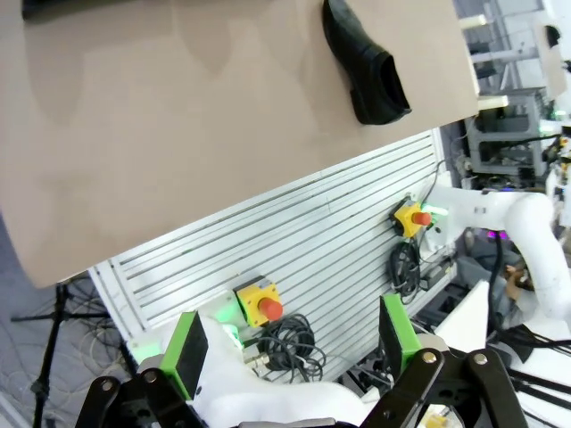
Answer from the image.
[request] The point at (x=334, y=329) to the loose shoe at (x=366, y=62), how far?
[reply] approx 25.6 inches
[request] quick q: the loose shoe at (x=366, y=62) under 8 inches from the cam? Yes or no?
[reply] No
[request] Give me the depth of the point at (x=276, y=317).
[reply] The point at (x=276, y=317) sits about 23.7 inches away.
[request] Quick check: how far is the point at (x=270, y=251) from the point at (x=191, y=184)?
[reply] Straight line: 11.5 inches.
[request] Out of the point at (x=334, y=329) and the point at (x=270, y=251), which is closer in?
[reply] Pretty sure it's the point at (x=270, y=251).
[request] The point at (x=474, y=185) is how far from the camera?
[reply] 100.0 inches.
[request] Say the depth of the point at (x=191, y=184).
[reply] Roughly 17.5 inches from the viewpoint.
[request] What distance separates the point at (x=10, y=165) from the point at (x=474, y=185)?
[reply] Approximately 118.5 inches.
